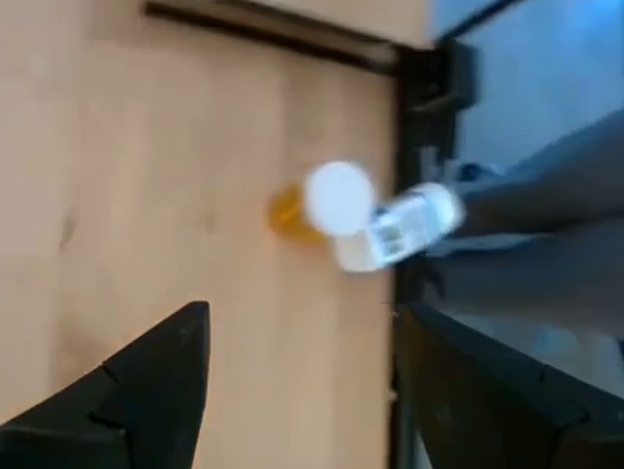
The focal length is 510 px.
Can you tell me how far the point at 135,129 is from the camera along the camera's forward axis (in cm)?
31.6

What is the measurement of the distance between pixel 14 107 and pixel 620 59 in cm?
192.8

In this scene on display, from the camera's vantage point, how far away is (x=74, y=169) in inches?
11.59

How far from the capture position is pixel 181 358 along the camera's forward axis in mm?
78

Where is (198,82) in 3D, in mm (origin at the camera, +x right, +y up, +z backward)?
(-78, 104, -341)

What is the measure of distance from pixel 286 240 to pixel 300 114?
9.5 centimetres

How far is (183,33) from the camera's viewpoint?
1.111 feet

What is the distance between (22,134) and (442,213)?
283mm

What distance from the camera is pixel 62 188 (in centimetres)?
28.9

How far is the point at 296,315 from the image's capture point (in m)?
0.362

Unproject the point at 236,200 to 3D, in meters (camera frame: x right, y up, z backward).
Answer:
(-0.053, 0.023, -0.347)

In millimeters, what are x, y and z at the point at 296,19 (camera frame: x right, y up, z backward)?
(-12, 144, -343)

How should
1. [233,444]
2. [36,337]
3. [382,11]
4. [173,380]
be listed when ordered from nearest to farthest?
[173,380]
[36,337]
[233,444]
[382,11]

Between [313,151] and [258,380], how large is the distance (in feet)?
0.555

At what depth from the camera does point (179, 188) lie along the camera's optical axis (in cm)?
32.7

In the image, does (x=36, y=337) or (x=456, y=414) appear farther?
(x=36, y=337)

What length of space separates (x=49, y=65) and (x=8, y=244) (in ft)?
0.366

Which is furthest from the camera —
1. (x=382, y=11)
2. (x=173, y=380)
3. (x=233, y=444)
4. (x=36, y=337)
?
(x=382, y=11)

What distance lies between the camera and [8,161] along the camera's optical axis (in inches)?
10.85

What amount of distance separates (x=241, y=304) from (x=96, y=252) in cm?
10.1

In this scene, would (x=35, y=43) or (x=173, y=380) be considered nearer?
(x=173, y=380)

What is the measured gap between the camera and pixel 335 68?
0.400 metres

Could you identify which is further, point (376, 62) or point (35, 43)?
point (376, 62)
